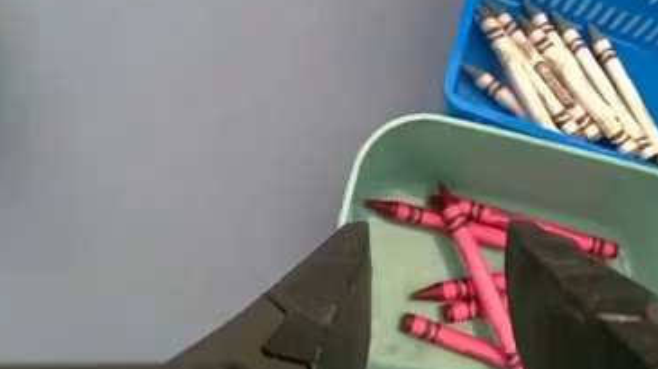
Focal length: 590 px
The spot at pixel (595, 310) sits sixty-nine millimetres from the camera.
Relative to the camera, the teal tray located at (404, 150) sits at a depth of two hundred thirty-four millimetres.
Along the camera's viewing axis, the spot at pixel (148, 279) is two hundred fifty-one millimetres out.
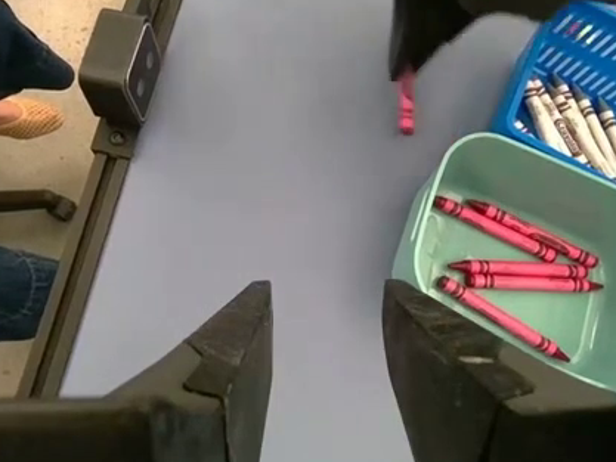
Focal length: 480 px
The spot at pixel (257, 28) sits three hundred nineteen millimetres from the camera.
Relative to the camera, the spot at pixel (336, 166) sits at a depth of three hundred six millimetres.
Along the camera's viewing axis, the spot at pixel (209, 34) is three hundred twelve millimetres out.
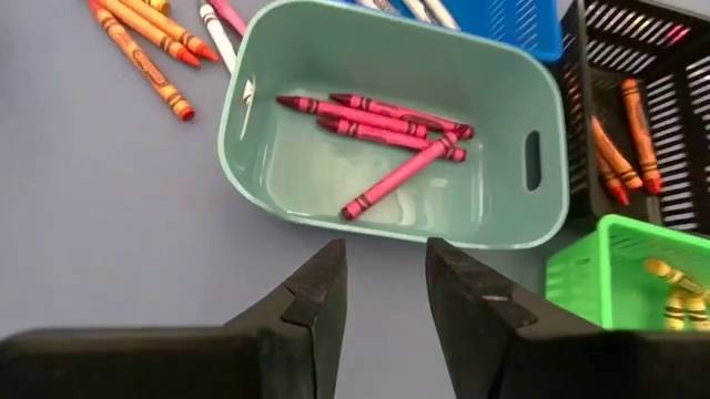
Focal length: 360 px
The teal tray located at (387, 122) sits two hundred eighteen millimetres from the camera.
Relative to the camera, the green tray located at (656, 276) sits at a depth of two hundred thirteen millimetres.
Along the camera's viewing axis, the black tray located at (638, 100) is two hundred sixty-three millimetres out.
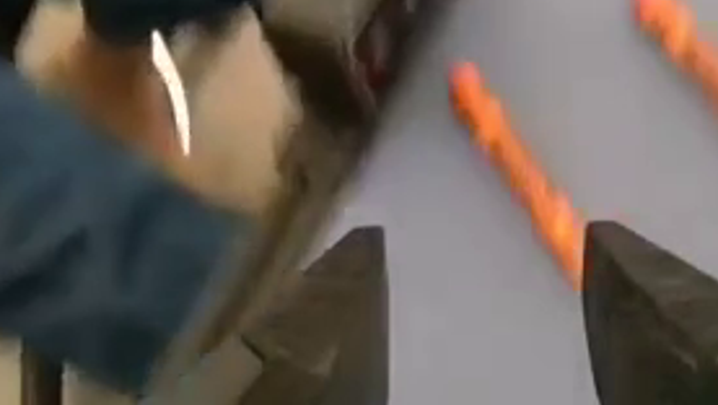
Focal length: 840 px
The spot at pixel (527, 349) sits two hundred eighteen millimetres from the camera.
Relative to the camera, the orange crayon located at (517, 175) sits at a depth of two hundred twenty-nine millimetres.
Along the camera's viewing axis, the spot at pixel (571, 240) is two hundred twenty-one millimetres out.
